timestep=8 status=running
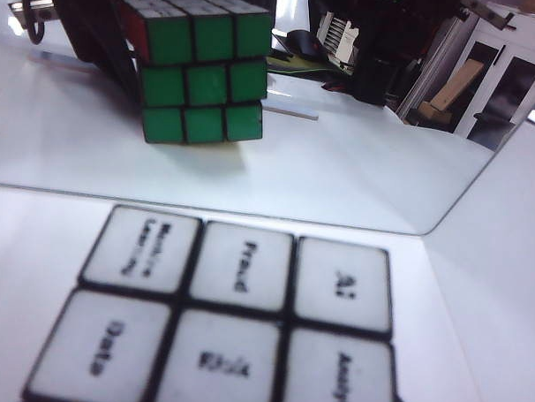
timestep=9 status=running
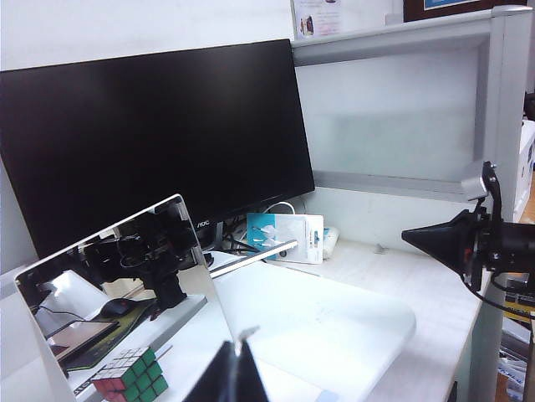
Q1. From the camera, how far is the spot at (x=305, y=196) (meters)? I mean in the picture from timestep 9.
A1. That's 0.887 m.

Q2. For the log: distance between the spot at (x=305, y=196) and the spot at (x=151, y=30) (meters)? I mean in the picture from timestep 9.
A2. Roughly 0.469 m.

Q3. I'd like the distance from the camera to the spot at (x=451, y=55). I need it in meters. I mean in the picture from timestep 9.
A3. I'd estimate 0.660 m.

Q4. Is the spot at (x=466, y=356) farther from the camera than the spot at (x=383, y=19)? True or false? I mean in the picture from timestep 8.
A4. false

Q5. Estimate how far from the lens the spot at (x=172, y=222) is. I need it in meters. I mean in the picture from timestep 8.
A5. Its depth is about 0.151 m.

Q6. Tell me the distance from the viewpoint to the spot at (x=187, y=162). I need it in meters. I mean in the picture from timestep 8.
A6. 0.181 m, roughly.

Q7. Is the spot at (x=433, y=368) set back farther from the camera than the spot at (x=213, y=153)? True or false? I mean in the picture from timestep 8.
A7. false

